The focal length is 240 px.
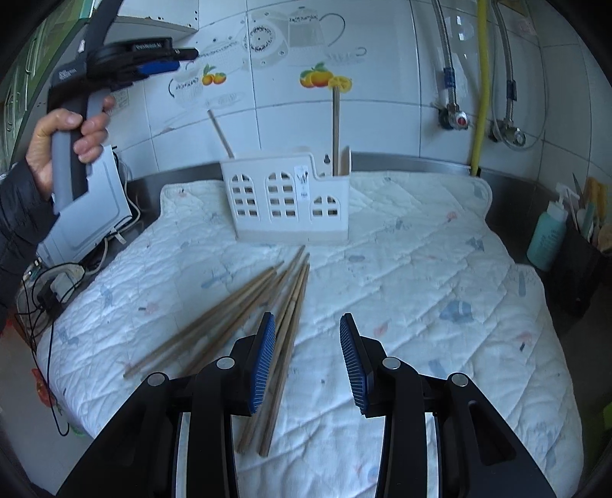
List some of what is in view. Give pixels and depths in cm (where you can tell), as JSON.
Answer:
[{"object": "loose chopsticks", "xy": [244, 318], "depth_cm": 24.9}, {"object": "white utensil holder", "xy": [287, 202], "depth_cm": 33.3}, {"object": "white quilted mat", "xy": [402, 268], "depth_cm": 30.1}, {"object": "black utensil pot", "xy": [581, 268]}, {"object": "teal bottle", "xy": [547, 238]}]

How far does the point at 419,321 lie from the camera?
224mm

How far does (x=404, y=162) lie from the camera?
1.293ft

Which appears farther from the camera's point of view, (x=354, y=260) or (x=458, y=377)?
(x=354, y=260)

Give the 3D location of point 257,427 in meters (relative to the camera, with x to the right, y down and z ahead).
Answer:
(-0.038, 0.133, 0.151)

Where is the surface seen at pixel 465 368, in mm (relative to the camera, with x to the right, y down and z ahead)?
(151, 102, 167)

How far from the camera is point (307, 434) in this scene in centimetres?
14.6

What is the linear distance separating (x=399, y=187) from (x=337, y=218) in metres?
0.17

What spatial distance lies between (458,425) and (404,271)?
267mm

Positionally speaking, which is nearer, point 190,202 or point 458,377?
point 458,377

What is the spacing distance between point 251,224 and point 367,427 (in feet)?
1.06

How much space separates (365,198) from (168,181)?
1.667ft

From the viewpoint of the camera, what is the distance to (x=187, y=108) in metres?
0.42

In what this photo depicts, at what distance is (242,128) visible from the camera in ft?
1.45

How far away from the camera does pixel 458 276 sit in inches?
10.73

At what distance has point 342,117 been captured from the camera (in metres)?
0.39

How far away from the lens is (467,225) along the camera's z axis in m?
0.38

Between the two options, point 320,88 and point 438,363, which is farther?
point 320,88
